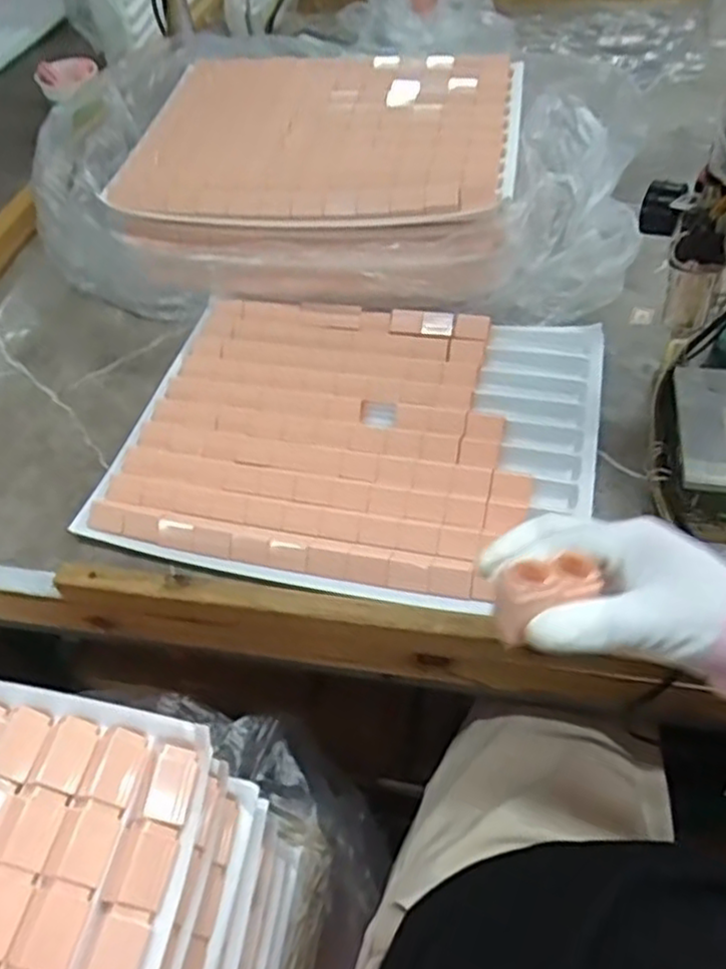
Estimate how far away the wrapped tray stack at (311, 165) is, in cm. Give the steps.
Edge pixels: (103, 189), (514, 189)
Physical size ≈ 42.9 cm
Size in the image = 514 - 103 = 411 px
Focal length ≈ 720 px
Distance = focal length * physical size / size in the image = 720 * 42.9 / 411 = 75.2 cm
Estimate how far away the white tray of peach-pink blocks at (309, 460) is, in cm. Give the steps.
Edge pixels: (104, 477), (592, 514)
Physical size ≈ 41.4 cm
Size in the image = sqrt((592 - 104)^2 + (514 - 477)^2) = 489 px
Distance = focal length * physical size / size in the image = 720 * 41.4 / 489 = 61.0 cm
